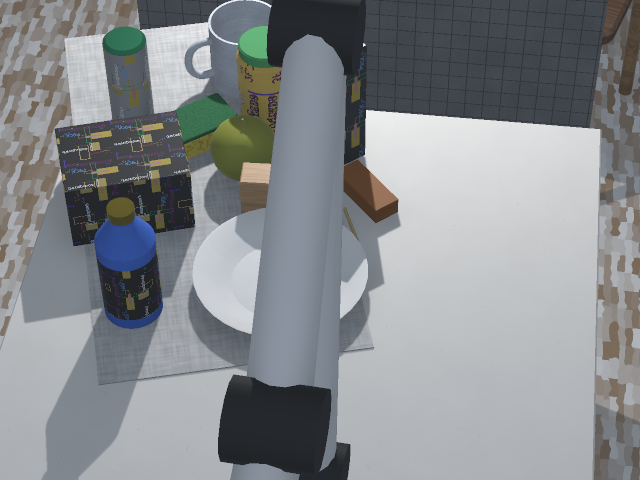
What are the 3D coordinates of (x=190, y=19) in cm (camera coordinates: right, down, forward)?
(-19.2, -32.6, 248.1)

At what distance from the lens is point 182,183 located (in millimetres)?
1934

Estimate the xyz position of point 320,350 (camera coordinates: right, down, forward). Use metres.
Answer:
(0.000, 0.098, 1.492)

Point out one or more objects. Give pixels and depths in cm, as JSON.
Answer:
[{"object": "box", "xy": [126, 170], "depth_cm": 192.9}, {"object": "block", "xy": [368, 192], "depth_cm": 200.1}]

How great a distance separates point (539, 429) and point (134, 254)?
0.472 m

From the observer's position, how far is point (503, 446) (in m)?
1.773

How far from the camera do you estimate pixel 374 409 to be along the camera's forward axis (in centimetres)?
180.7

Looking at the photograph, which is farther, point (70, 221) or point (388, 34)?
point (388, 34)

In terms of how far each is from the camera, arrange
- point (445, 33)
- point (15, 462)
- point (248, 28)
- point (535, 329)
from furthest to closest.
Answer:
point (445, 33)
point (248, 28)
point (535, 329)
point (15, 462)

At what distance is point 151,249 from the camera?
71.54 inches

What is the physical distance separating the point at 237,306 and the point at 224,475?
8.89 inches

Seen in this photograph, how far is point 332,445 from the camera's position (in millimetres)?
1591

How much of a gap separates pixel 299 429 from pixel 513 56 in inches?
56.23

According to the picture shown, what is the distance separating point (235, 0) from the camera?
2.138 metres

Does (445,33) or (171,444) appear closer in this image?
(171,444)

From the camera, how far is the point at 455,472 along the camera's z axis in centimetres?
175.0

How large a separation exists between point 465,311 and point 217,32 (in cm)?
52.0

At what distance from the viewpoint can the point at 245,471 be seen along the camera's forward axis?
3.733ft
